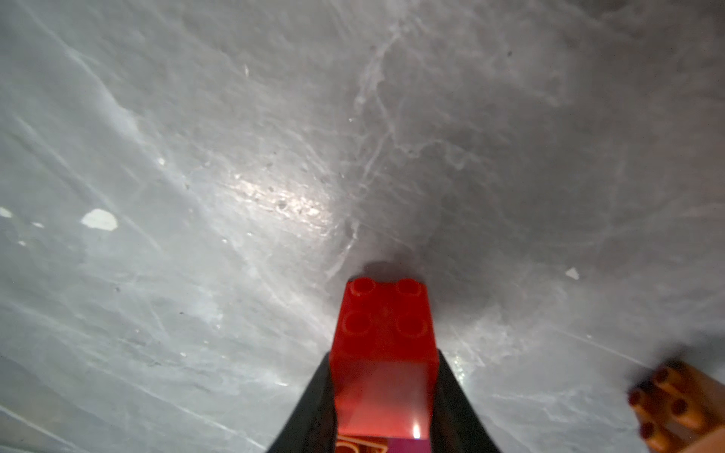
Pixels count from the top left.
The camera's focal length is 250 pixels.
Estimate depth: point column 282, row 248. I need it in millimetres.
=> 96 mm
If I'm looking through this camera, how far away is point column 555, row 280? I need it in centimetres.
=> 9.8 cm
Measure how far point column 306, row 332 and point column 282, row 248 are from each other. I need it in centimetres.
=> 4.1 cm
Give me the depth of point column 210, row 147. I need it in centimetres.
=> 8.2 cm
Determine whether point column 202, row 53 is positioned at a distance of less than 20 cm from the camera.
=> yes
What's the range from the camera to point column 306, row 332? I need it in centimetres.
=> 11.4 cm
